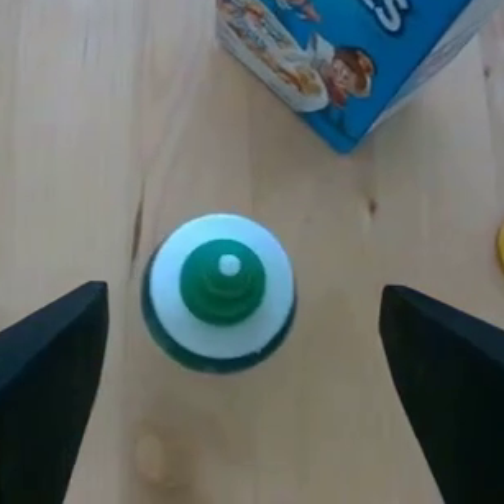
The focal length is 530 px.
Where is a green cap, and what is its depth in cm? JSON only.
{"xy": [219, 291], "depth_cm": 9.3}
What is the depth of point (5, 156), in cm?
20.4
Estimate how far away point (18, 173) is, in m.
0.202
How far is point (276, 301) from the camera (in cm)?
9.7
